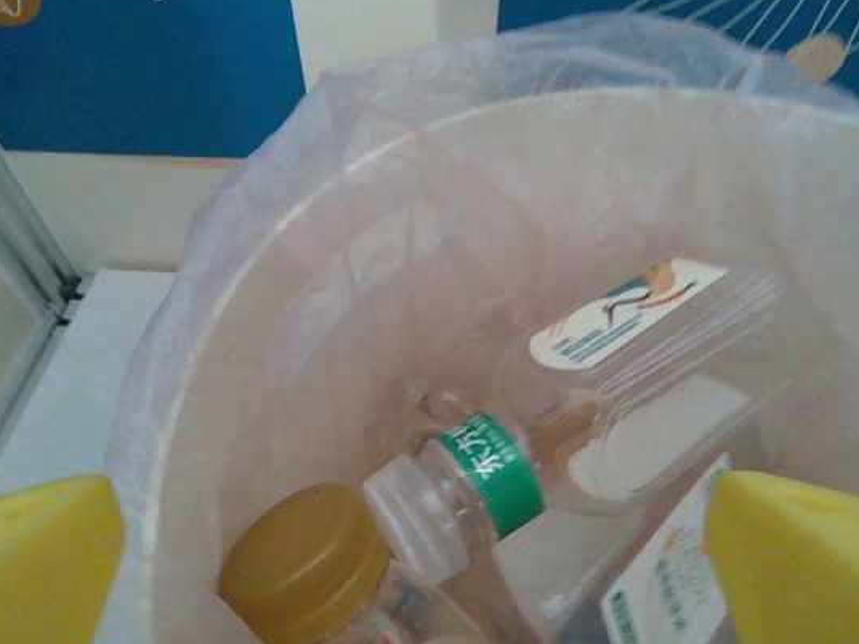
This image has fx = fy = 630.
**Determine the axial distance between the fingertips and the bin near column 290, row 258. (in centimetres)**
9

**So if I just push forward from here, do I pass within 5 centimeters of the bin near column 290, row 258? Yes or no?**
yes

